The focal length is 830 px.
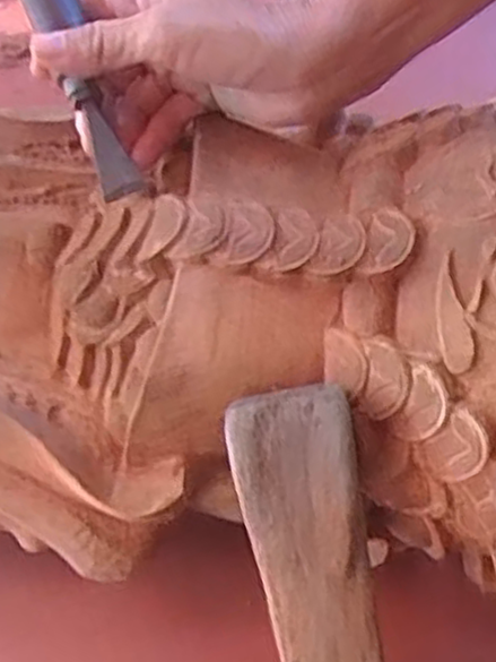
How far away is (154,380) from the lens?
0.36m

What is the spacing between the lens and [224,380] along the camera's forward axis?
36.6 cm

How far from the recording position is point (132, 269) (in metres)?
0.39

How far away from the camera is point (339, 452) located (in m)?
0.33

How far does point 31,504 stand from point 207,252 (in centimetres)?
14.9

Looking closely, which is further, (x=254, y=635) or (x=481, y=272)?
(x=254, y=635)

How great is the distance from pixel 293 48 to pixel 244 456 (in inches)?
6.98

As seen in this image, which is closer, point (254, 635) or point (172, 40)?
point (172, 40)

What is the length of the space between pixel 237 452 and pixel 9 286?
0.17 meters

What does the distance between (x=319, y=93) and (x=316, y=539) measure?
0.660 feet

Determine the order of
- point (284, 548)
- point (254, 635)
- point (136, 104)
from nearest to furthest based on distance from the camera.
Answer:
point (284, 548) → point (136, 104) → point (254, 635)

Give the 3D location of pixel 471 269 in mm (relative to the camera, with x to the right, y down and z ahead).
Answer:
(96, -26, 348)

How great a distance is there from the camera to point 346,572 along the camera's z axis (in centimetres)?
33.9

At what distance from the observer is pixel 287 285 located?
0.36 m

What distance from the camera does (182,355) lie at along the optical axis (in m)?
0.36

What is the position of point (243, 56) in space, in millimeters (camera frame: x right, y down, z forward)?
(-1, -117, 365)

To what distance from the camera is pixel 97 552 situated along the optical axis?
1.331ft

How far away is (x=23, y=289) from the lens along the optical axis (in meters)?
0.44

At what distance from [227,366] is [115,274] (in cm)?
7.4

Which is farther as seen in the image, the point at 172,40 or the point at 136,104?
the point at 136,104

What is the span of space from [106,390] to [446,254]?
171 mm

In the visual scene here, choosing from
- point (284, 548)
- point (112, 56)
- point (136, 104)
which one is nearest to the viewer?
point (284, 548)

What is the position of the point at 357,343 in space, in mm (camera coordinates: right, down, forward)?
(48, 6, 357)
